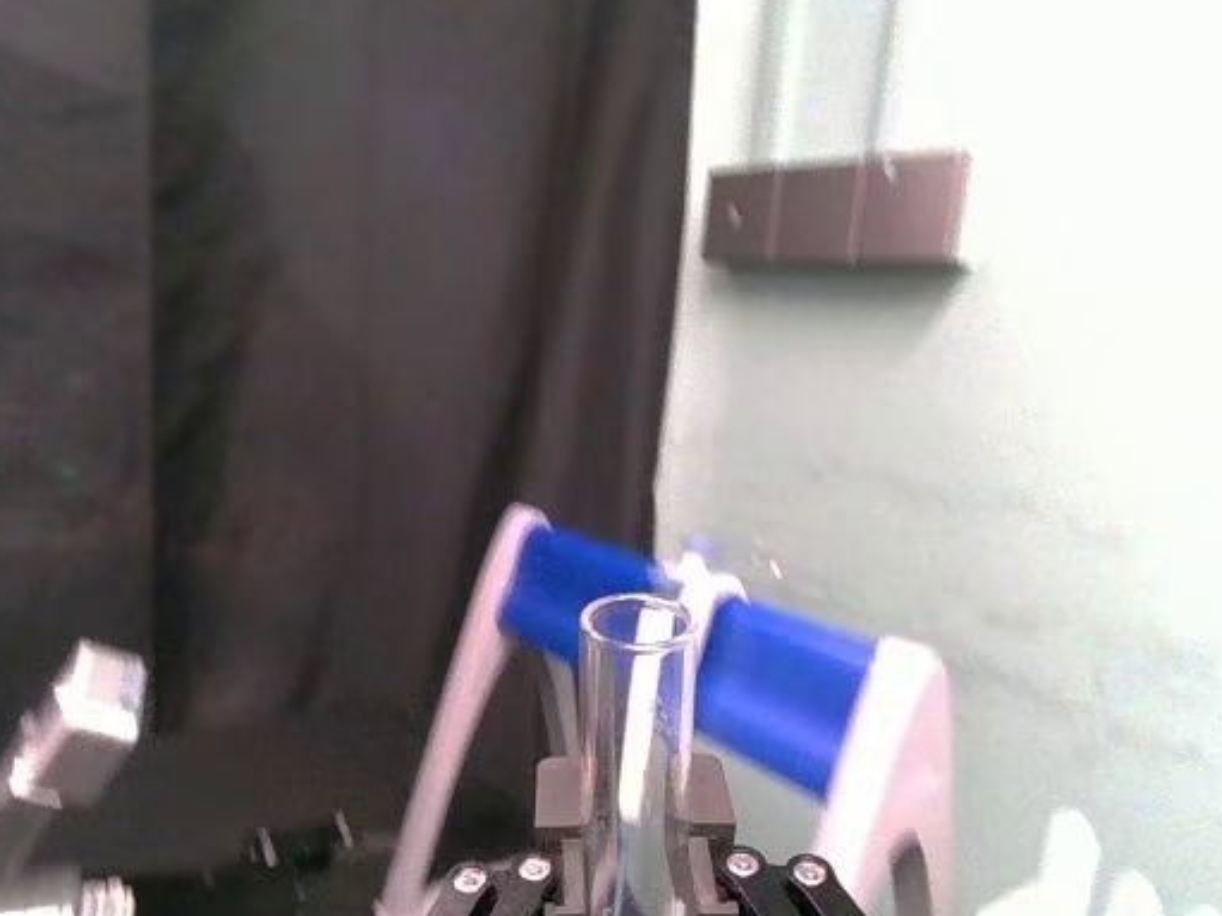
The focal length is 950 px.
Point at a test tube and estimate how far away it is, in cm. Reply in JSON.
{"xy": [632, 783], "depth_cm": 13.7}
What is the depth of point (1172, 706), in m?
0.67
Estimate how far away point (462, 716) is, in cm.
59.5
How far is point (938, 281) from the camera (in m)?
0.79
